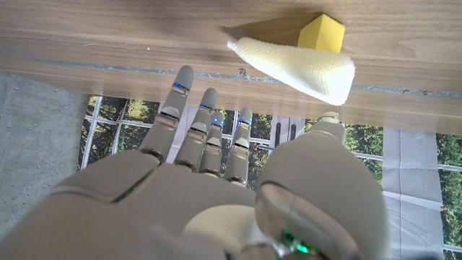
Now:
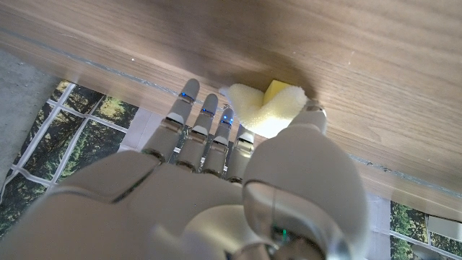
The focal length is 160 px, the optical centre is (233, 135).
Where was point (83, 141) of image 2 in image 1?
[122, 144]
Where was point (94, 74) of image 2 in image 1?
[115, 76]
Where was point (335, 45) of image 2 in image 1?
out of view
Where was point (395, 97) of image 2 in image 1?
out of view
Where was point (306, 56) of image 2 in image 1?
out of view
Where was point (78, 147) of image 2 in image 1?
[120, 150]
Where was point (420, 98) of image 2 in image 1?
out of view
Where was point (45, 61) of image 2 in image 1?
[73, 81]
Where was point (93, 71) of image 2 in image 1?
[114, 73]
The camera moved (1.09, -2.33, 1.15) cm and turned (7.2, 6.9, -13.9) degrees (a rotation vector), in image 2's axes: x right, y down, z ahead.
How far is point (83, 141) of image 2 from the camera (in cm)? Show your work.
Same point in image 1: (122, 144)
Lens distortion: small
Without the rotation = (122, 144) rotated by (-7.2, -6.9, 13.9) degrees = (89, 134)
Disparity in y = 134 − 141 = -7 px, too small to triangulate
Estimated depth ≈ 48.2 cm
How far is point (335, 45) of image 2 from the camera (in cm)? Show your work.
Same point in image 1: out of view, so can't triangulate
Estimated depth ≈ 7.1 cm
